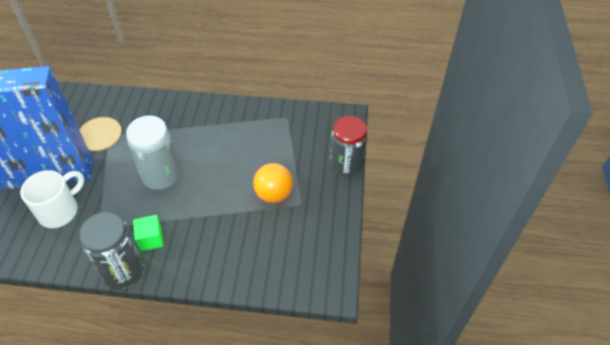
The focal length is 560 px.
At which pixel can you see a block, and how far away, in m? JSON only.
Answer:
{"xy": [148, 232], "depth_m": 1.057}

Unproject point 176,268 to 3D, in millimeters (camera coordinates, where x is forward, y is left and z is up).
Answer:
(1062, 242, -181)

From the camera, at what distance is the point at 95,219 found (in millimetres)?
950

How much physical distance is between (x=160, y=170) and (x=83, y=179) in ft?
0.547

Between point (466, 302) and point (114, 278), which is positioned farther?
point (114, 278)

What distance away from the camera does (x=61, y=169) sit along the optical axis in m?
1.142

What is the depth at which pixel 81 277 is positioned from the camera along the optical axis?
1048 mm

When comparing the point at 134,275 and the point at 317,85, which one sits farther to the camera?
the point at 317,85

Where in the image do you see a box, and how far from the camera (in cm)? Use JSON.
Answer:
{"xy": [12, 124], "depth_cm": 102.2}

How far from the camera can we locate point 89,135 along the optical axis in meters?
1.251

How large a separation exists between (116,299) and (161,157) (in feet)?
3.396

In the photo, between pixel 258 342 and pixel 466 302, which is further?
pixel 258 342

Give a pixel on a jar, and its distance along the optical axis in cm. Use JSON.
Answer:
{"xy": [153, 152], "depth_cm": 106.8}

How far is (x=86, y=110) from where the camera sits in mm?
1303

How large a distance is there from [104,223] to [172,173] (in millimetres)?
230

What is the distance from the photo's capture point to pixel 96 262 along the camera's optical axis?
0.948 metres

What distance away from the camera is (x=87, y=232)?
93.4 centimetres

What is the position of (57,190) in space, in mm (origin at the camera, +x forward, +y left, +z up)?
(1143, 508, -38)

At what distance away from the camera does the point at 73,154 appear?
111.1 cm

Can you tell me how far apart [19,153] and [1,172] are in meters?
0.076
